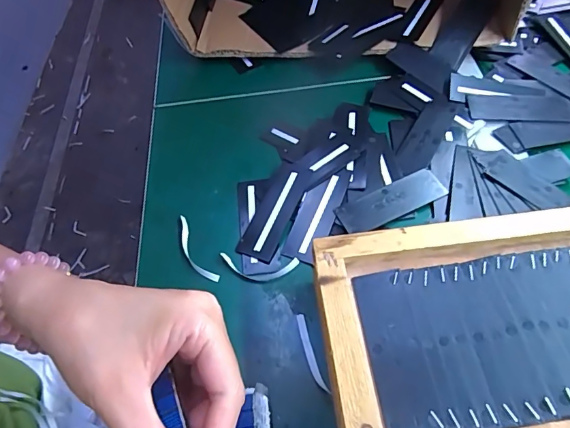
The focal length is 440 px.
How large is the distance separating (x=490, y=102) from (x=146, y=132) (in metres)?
1.313

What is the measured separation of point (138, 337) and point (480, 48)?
17.39 inches

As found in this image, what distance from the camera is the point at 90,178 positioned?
1471 millimetres

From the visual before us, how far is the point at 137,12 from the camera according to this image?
1862mm

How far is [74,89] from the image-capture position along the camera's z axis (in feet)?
5.451

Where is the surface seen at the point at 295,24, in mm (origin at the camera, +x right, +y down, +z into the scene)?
(12, -211, 488)

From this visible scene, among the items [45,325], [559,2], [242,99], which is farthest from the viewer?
[559,2]

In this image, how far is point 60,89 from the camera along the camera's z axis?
1.752 meters

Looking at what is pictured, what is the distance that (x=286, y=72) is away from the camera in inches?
18.58

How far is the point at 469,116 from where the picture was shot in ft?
1.352

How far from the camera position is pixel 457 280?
0.876 ft

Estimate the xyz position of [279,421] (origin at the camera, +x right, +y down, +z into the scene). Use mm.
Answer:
(-4, 131, 277)

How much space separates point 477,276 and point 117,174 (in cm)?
140.5

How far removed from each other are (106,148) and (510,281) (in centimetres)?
148.3

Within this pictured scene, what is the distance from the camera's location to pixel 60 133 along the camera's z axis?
1.530 m

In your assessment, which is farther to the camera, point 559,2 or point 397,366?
point 559,2

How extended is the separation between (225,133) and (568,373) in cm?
33.7

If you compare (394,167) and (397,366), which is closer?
(397,366)

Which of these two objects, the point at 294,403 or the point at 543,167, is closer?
the point at 294,403

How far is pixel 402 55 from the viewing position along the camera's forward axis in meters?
0.457

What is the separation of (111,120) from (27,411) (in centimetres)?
139.6

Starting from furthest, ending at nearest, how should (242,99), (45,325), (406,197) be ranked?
(242,99), (406,197), (45,325)

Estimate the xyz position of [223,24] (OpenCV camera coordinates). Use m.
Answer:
(-0.071, -0.219, 0.506)
